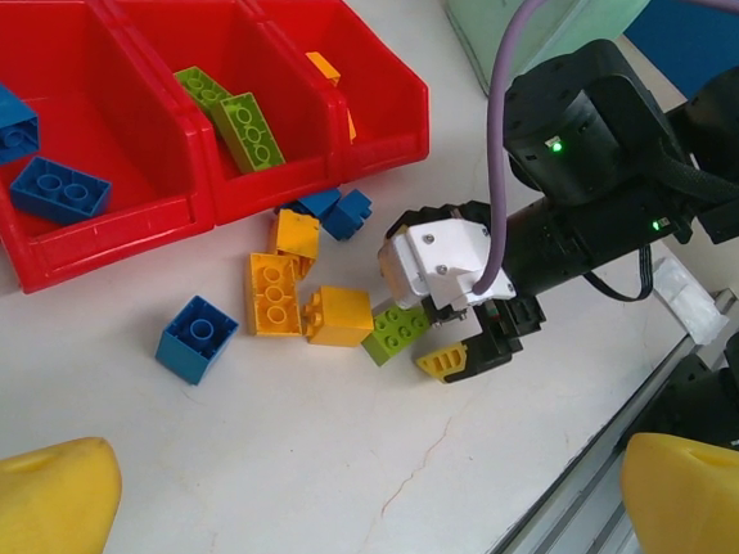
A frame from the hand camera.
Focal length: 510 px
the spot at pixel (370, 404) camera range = 36 centimetres
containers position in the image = (90, 243)
